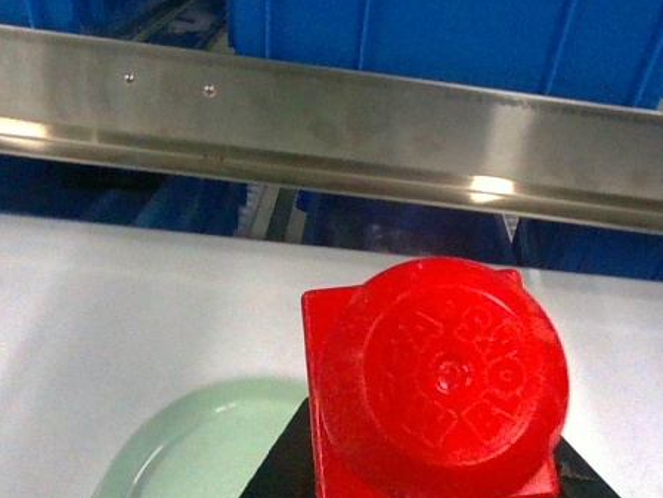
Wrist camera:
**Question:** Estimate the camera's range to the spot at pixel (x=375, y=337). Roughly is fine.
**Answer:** ~7 cm

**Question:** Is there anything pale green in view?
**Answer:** Yes, a pale green round shape.

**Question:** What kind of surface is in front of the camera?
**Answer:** It is a plain, pale white surface, with a metal rail running along behind it.

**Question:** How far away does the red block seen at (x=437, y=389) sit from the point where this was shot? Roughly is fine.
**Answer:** ~6 cm

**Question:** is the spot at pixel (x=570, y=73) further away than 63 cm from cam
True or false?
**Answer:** False

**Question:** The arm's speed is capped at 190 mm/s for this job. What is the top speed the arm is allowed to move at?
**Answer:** 190 mm/s

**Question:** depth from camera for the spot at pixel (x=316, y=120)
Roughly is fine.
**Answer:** ~44 cm

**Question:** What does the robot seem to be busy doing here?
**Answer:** It seems to be handling a bright object with a rounded face above a work surface.

